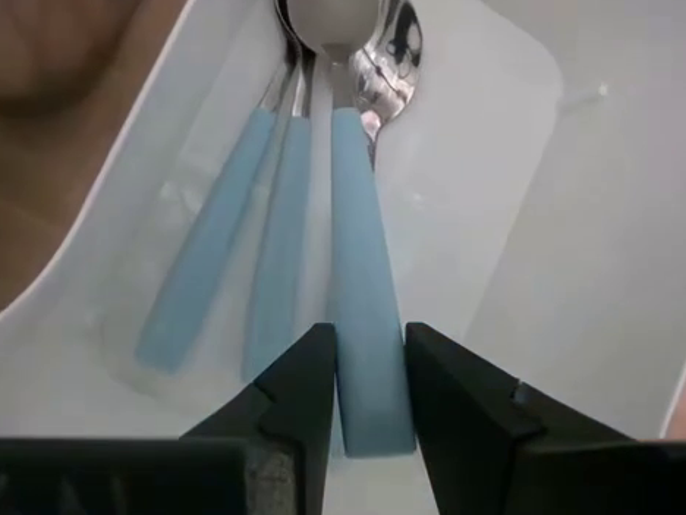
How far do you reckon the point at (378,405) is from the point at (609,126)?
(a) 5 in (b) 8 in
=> (a)
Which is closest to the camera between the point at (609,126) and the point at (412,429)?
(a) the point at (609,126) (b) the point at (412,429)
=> (b)
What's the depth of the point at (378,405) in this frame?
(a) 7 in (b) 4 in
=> (b)
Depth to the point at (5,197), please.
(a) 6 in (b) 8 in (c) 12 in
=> (a)
